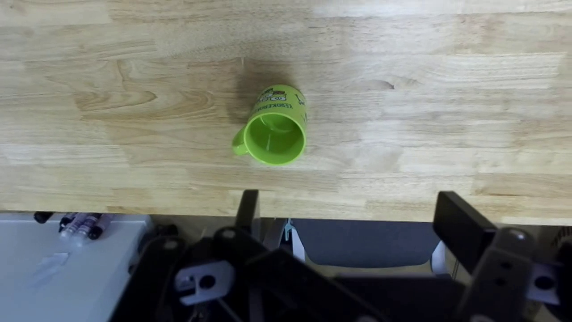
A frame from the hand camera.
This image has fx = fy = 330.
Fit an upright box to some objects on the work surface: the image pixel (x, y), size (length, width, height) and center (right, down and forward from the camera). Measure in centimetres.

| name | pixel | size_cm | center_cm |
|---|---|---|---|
| green mug | [274, 133] | [10.2, 9.0, 9.7] | [-1.9, -5.9, 48.2] |

